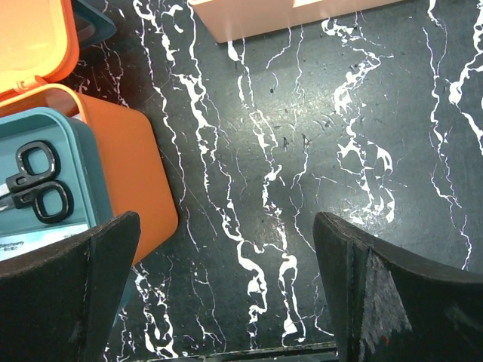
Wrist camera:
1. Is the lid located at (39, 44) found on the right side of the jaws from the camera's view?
No.
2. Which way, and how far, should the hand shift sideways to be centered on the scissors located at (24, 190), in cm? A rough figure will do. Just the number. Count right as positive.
-16
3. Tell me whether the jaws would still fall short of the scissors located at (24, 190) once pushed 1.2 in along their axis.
Yes.
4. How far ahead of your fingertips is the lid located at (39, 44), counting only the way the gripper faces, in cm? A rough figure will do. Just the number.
17
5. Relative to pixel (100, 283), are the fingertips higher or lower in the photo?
Higher.
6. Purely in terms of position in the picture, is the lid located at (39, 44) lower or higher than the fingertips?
Higher.
